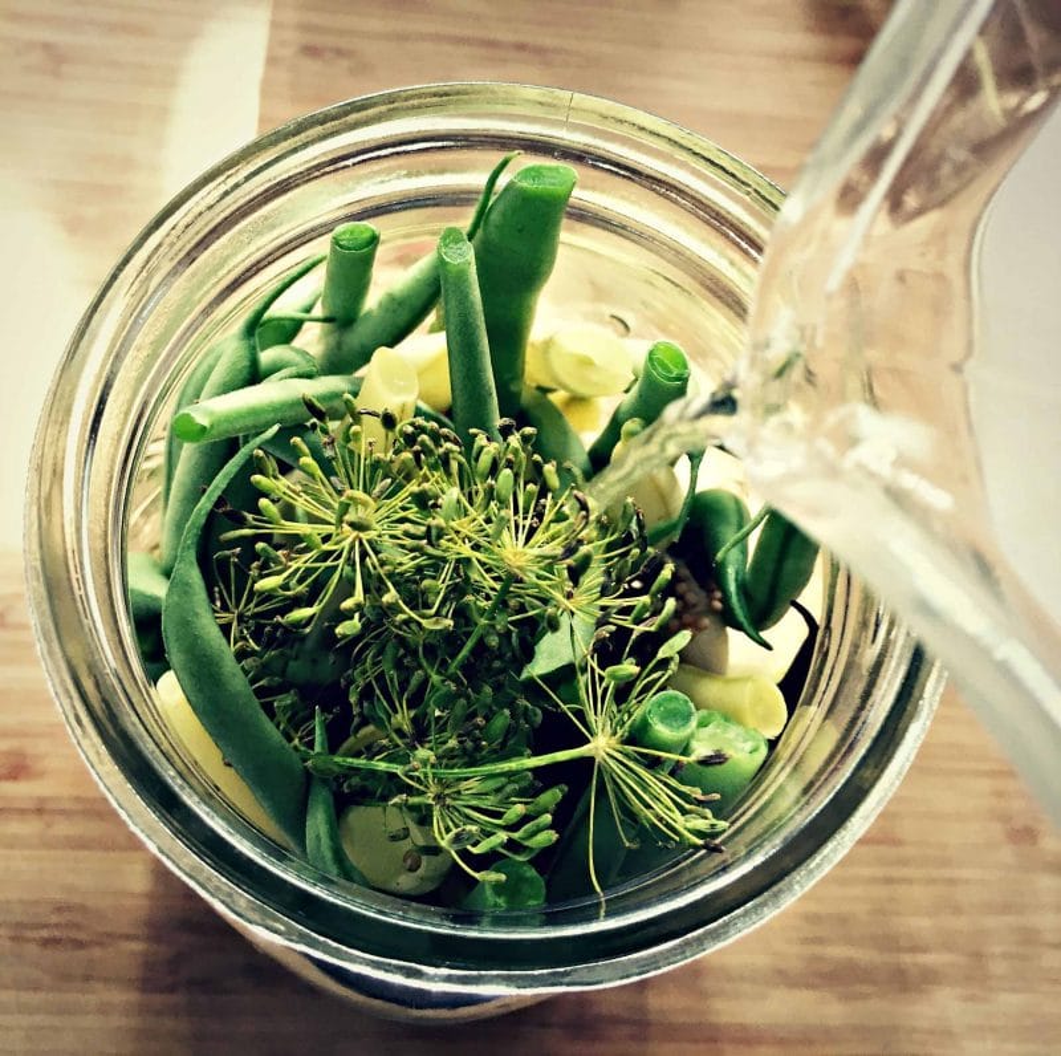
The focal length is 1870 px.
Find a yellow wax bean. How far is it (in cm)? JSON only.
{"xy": [210, 755], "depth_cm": 18.5}
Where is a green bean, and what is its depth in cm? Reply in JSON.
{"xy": [226, 675], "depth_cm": 17.3}
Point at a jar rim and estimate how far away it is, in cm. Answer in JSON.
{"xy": [72, 579], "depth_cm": 17.4}
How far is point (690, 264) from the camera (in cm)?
20.8
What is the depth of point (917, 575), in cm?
15.2
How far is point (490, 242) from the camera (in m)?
0.185
